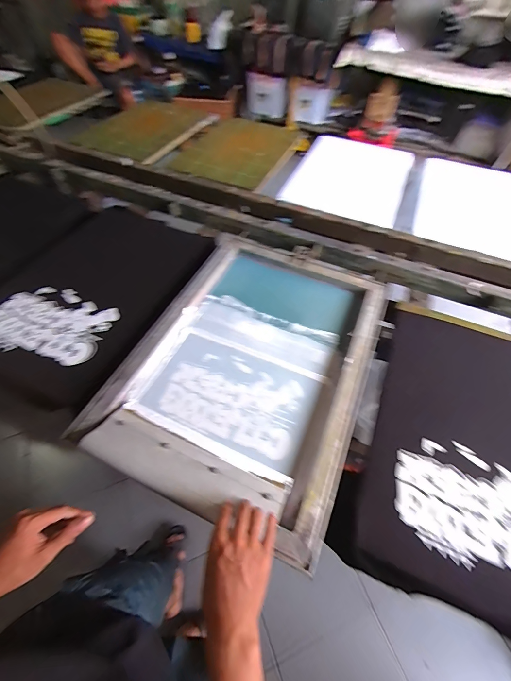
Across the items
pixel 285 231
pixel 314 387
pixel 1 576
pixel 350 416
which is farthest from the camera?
pixel 285 231

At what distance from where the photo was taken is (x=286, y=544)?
467mm

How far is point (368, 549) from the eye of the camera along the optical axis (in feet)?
1.790

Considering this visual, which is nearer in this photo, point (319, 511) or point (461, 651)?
point (319, 511)

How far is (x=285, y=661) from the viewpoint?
3.771ft

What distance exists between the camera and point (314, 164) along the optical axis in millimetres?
1402

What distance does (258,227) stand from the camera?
939mm

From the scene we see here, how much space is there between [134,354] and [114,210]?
645 millimetres

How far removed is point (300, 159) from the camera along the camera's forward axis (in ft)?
4.648

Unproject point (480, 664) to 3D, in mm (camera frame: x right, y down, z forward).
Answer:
(824, 1187, 1102)

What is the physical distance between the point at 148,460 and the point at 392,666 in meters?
1.368

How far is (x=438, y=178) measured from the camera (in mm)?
1478

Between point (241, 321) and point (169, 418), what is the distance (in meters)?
0.290

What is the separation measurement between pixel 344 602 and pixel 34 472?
1762 mm

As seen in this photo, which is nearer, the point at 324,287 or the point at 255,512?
the point at 255,512

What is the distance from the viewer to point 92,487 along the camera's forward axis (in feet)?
4.433

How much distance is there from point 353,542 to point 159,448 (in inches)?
15.36

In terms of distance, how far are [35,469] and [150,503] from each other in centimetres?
91.2

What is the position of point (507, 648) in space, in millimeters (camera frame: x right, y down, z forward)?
(935, 1143, 1119)

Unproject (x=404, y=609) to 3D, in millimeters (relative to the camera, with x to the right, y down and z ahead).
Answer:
(585, 1053, 1179)

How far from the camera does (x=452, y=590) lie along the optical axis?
53.8 centimetres

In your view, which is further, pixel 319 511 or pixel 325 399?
pixel 325 399

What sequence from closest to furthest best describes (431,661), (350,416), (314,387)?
(350,416) < (314,387) < (431,661)
